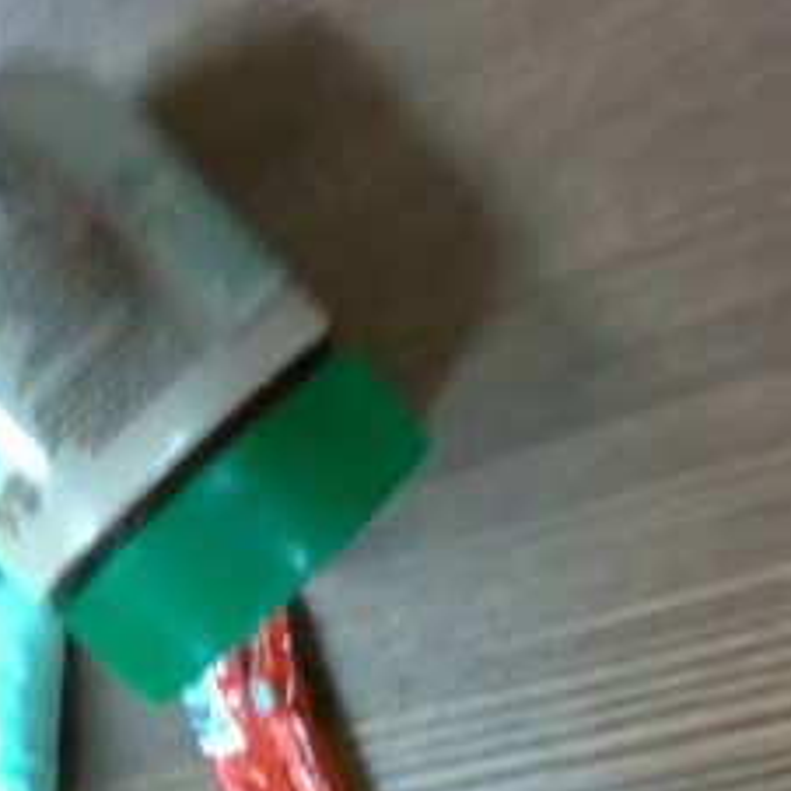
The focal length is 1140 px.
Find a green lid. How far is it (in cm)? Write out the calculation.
Location: (288, 491)
Edges: (108, 664), (391, 393)
Size in the image = √((391 - 108)² + (664 - 393)²) = 392 px
Actual size ≈ 6.0 cm
Distance = focal length × actual size / size in the image = 1140 × 6.0 / 392 = 17.4 cm
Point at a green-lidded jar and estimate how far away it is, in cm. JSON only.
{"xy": [57, 330], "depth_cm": 15.6}
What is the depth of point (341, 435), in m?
0.168
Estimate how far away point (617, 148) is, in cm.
18.2
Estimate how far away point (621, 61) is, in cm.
17.6
